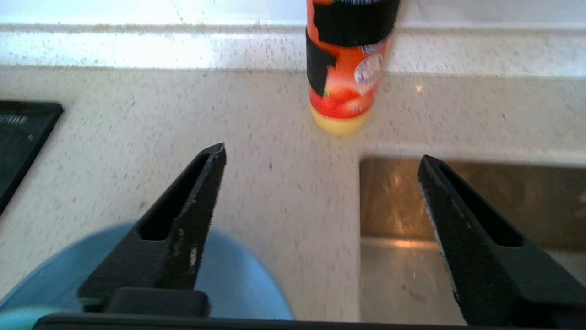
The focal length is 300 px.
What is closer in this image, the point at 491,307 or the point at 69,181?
the point at 491,307

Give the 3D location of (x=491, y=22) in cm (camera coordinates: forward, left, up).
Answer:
(26.5, -17.6, 13.0)

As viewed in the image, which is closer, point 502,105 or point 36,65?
point 502,105

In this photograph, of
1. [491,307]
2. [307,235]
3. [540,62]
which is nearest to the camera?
[491,307]

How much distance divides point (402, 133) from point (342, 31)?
0.117m

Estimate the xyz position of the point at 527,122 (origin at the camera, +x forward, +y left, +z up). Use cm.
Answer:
(26.4, -20.7, 4.0)

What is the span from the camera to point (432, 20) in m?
0.270

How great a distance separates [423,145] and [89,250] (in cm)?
26.8

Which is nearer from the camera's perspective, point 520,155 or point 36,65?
point 520,155

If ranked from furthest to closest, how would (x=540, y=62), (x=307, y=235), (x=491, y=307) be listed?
(x=540, y=62)
(x=307, y=235)
(x=491, y=307)

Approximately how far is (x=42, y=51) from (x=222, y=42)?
21.0cm

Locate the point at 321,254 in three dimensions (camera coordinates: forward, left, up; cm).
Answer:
(21.6, -2.0, -6.2)

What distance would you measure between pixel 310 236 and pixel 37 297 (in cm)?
17.1

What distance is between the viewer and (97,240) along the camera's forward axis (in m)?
0.204

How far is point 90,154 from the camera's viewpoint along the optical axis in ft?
0.892

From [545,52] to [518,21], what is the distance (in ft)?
0.143

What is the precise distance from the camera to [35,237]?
0.229 m

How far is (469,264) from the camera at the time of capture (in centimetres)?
8.3

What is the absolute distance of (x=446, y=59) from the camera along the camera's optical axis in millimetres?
289

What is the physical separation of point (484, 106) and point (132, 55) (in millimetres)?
359

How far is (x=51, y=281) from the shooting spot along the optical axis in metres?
0.182

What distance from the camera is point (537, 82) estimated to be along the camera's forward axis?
11.26 inches

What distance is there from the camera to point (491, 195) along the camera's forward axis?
295mm
